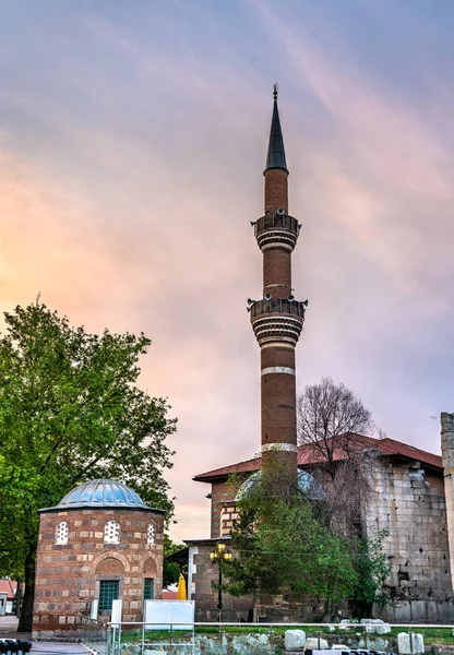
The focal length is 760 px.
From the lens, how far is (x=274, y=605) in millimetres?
27703

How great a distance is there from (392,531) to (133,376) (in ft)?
41.0

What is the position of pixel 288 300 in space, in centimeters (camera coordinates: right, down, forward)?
(267, -116, 3284)

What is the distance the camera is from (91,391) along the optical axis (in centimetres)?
3050

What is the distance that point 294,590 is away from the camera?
87.5ft

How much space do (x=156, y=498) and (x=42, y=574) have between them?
317 inches

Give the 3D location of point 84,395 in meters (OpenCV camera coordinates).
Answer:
(-5.72, 2.74, 30.47)

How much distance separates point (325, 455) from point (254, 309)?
22.9 ft

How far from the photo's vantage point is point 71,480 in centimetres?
3005

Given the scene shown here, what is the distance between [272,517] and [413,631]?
37.0 feet

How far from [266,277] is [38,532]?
14.7 meters

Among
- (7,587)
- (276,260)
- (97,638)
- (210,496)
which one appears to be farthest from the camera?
(7,587)

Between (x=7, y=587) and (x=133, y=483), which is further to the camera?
(x=7, y=587)

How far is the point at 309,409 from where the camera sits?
3180cm

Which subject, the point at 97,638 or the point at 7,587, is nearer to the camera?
the point at 97,638

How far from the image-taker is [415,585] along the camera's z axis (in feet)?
98.8

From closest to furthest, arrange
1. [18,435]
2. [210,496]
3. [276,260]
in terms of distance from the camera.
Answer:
[18,435] < [276,260] < [210,496]

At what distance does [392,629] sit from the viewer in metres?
15.6

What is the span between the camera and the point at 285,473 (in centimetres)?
2889

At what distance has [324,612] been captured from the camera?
25.7 m

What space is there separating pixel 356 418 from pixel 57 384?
12.0m

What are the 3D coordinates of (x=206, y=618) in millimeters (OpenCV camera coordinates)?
(-760, 10953, 28547)
